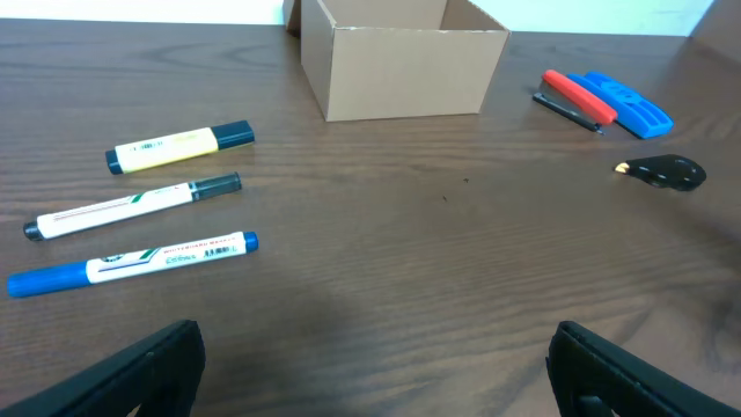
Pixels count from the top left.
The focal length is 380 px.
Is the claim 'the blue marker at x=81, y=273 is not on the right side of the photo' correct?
yes
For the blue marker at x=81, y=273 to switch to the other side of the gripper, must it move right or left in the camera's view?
right
